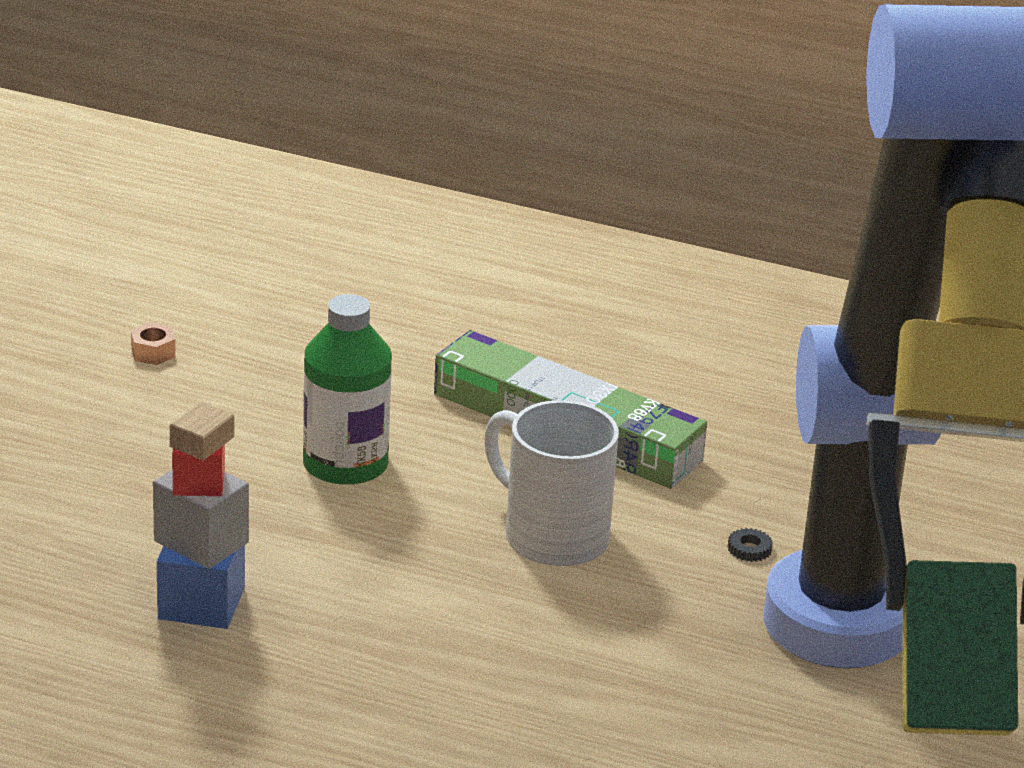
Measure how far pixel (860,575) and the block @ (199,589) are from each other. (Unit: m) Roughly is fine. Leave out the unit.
0.4
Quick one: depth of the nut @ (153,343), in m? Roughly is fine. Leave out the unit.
2.2
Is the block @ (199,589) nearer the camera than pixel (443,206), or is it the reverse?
block @ (199,589)
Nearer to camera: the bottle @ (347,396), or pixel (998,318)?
pixel (998,318)
